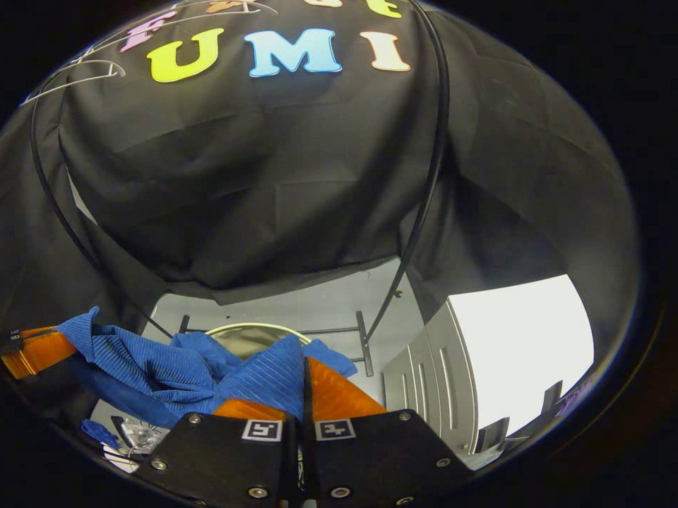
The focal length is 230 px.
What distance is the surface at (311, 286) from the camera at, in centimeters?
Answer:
~108.1 centimeters
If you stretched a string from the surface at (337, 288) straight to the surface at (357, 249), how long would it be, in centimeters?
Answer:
~23.9 centimeters
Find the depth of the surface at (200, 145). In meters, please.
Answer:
~0.559 meters
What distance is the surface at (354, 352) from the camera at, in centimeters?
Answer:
~83.8 centimeters
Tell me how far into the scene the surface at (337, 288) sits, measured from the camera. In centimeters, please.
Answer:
~109.3 centimeters
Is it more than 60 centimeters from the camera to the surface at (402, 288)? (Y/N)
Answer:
Y
